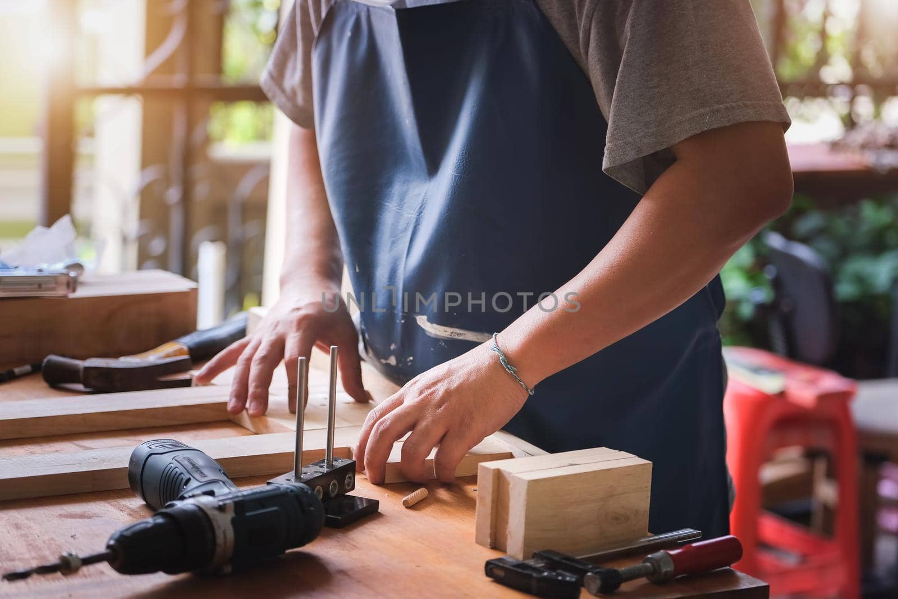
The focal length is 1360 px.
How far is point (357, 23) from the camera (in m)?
1.487
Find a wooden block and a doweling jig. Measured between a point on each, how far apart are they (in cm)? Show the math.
Wooden block: at (563, 501), depth ≈ 104.4 cm
Doweling jig: at (331, 467), depth ≈ 113.0 cm
Gap in the image plane ≈ 18.5 cm
Depth gap = 113.0 − 104.4 = 8.6 cm
Distance = √(gap in the image plane² + depth gap²) = √(18.5² + 8.6²) = 20.4 cm
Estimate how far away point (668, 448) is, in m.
1.433
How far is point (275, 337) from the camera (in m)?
1.427
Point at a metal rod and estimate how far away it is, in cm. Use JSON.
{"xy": [300, 415], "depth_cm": 110.1}
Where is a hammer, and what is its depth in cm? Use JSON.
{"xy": [146, 363], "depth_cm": 147.9}
